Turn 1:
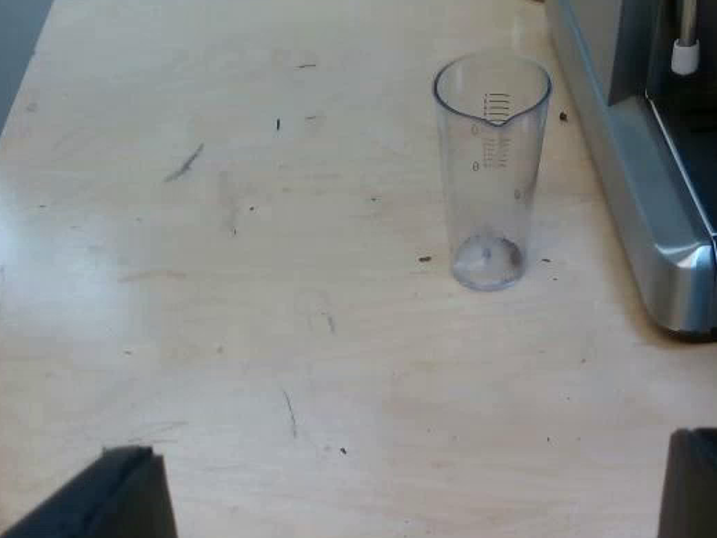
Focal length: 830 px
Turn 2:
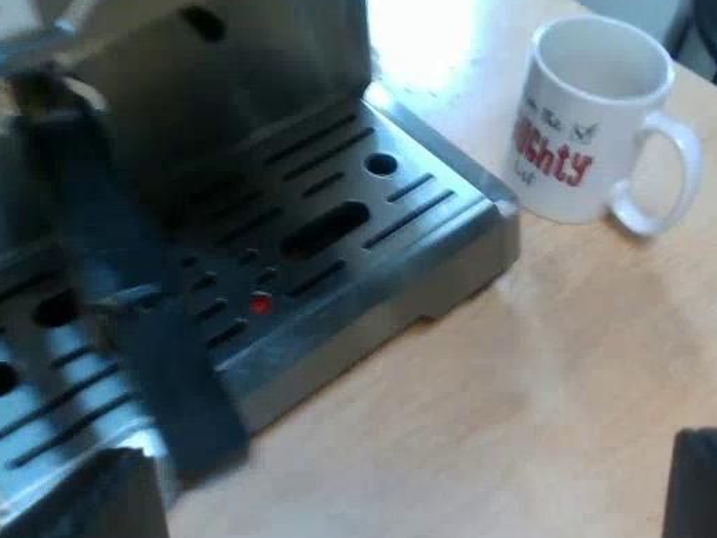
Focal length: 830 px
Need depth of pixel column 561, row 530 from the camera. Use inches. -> 15.0
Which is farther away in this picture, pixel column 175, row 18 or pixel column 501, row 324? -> pixel column 501, row 324
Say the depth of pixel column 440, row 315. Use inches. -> 17.7
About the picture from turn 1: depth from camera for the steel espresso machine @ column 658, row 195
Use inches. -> 15.6
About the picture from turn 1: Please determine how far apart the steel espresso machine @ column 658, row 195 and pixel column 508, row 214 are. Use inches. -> 2.8
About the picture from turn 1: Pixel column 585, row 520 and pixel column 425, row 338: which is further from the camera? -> pixel column 425, row 338
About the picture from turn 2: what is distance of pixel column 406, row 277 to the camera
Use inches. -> 16.1
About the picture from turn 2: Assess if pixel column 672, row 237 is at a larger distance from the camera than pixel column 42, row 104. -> yes
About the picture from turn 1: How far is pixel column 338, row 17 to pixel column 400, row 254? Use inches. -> 10.3
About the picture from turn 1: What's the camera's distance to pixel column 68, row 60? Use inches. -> 25.1
